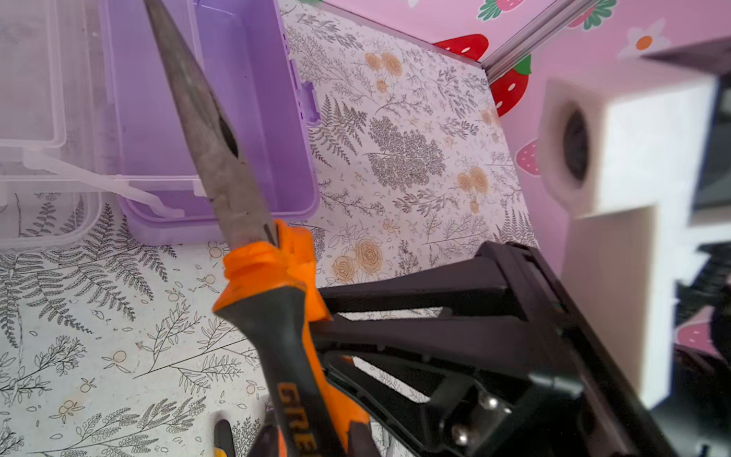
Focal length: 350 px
What's the depth of the box located at 296,92 in this frame in metres? Number only. 0.325
Which is farther out, point 362,183 or point 105,204? point 362,183
Need the closer of point 369,309 and point 139,430 to the camera. point 369,309
Which one is deeper in the image, point 472,424 or point 235,447? point 235,447
What's the depth to point 411,222 in metres? Number only. 0.480
